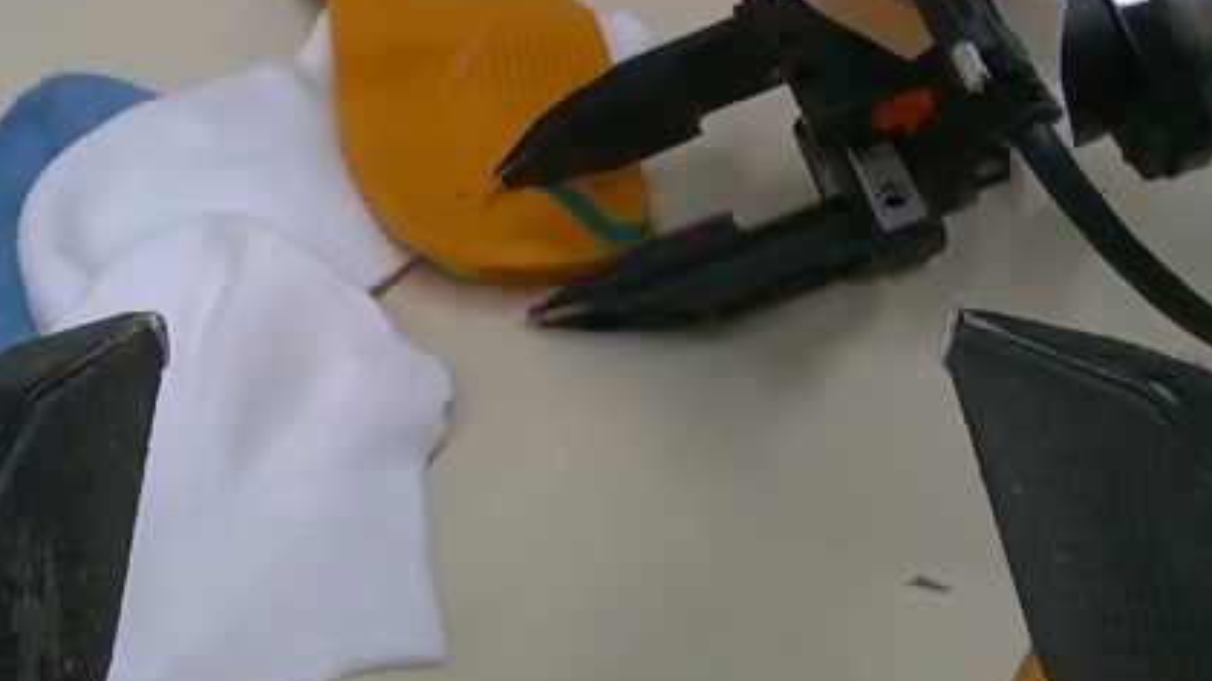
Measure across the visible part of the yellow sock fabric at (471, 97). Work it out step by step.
Actual size ≈ 8.1 cm
Edges: (342, 135), (609, 58)
Size in the image = √((609 - 342)² + (135 - 58)²) = 278 px
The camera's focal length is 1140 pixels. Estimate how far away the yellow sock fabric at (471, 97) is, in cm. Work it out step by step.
Distance = focal length · actual size / size in the image = 1140 · 8.1 / 278 = 33.2 cm
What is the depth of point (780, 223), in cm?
25.3
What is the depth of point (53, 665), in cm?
7.4
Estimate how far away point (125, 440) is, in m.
0.091
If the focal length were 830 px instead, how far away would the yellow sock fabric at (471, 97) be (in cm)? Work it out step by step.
Distance = focal length · actual size / size in the image = 830 · 8.1 / 278 = 24.2 cm
